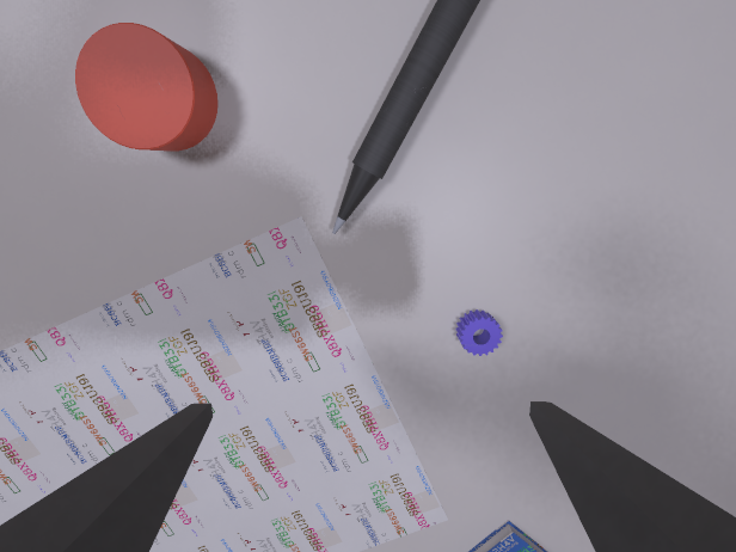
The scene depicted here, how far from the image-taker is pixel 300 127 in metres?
0.19

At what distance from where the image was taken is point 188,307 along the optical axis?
218 mm

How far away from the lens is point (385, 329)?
22.4 cm

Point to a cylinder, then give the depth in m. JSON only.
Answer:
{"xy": [145, 89], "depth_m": 0.163}

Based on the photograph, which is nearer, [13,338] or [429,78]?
[429,78]

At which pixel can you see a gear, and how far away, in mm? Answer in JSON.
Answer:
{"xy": [482, 339], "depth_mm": 219}

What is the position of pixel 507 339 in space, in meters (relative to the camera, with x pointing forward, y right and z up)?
(0.226, 0.077, -0.035)

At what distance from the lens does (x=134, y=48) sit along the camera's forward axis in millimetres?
159

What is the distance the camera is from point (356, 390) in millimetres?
233

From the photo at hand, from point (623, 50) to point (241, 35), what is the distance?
0.571 ft

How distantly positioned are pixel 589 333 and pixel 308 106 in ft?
0.62

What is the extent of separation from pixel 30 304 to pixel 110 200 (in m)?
0.07

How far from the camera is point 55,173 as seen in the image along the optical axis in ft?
0.65

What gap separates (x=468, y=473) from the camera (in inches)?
9.86

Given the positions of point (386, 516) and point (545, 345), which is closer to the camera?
point (545, 345)

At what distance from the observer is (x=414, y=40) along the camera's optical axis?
185 millimetres

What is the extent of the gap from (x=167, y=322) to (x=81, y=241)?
58mm

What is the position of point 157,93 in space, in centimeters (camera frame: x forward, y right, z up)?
(16.4, -8.4, 7.3)

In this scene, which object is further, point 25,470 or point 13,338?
point 25,470

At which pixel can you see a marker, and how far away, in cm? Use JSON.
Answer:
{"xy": [409, 92], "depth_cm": 17.6}
